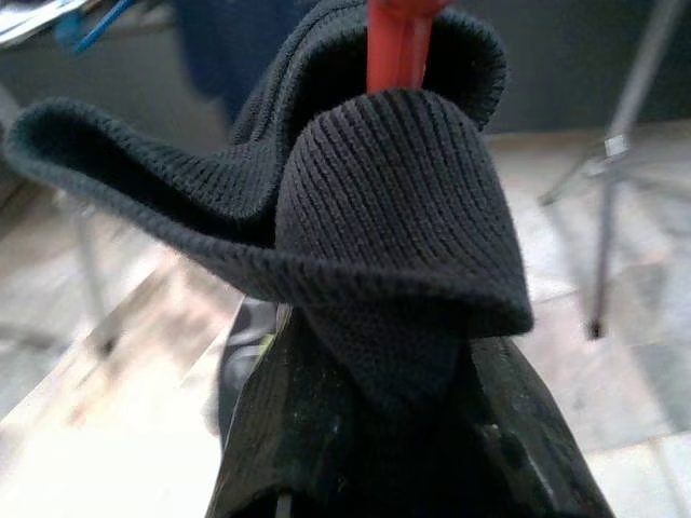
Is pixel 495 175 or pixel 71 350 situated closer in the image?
pixel 495 175

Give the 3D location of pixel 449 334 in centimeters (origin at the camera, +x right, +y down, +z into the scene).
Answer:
(1.4, 1.1, 6.1)

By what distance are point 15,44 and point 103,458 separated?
84.0 cm

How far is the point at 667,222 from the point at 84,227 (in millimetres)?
1349

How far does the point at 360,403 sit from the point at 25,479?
42.91 inches

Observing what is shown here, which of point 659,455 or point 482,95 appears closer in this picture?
point 482,95

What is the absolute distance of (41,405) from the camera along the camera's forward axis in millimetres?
937

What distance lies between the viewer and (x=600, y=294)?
84.7 cm

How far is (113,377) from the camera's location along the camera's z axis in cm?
96.1

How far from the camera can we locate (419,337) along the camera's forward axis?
0.059 metres

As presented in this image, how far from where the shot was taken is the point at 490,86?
6.8 cm

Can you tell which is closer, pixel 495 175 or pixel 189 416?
pixel 495 175

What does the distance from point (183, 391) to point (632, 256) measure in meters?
1.043

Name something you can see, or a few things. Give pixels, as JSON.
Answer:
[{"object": "red hanger", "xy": [398, 44]}]

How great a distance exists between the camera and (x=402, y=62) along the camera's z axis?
0.059 m

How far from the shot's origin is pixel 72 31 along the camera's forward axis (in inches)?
32.99

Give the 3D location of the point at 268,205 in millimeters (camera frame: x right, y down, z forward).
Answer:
(-13, -8, 68)

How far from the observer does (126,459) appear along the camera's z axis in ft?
2.751
